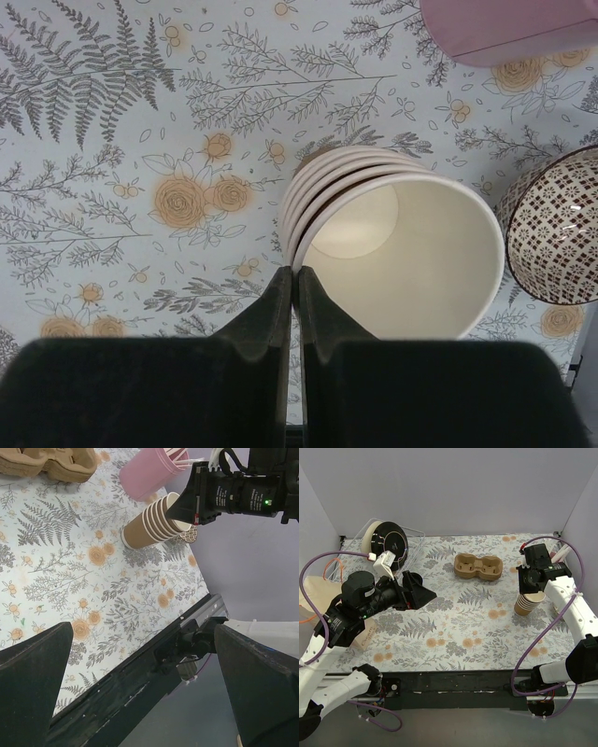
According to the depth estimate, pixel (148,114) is 27 cm from the camera.
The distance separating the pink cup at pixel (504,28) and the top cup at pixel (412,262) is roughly 13 cm.
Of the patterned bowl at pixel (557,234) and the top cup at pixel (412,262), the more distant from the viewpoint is the patterned bowl.
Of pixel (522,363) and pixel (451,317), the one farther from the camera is pixel (451,317).
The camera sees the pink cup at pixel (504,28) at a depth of 19 cm.
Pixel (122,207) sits 29 cm from the camera.
